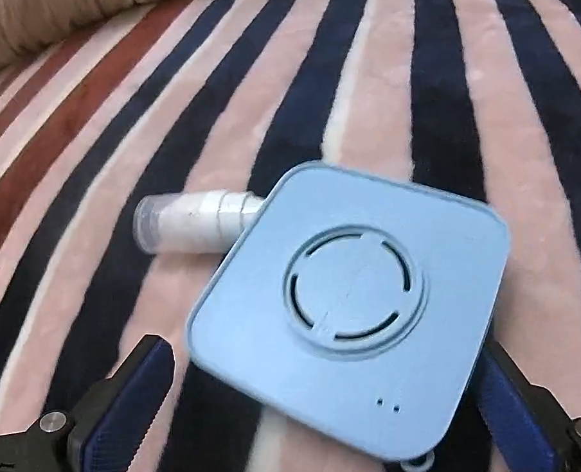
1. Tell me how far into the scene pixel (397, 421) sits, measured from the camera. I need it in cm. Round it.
It's roughly 9 centimetres from the lens.
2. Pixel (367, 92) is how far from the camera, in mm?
200 millimetres.
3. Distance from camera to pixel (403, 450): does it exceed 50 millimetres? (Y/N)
Y
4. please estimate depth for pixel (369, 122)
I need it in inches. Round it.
Pixel (369, 122) sits about 7 inches away.
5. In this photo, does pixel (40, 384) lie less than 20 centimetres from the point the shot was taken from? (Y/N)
Y
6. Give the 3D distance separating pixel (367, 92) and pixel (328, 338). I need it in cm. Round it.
I'd say 15 centimetres.
